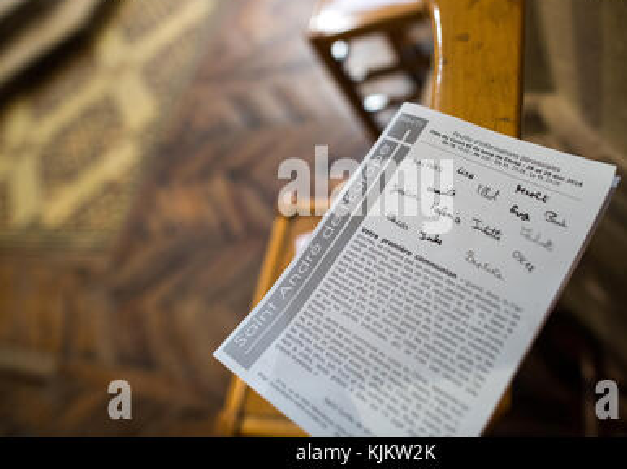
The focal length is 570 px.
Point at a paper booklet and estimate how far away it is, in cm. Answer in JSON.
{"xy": [423, 283], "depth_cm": 30.8}
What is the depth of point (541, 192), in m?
0.312
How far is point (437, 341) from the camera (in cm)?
29.4
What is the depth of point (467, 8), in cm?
37.0
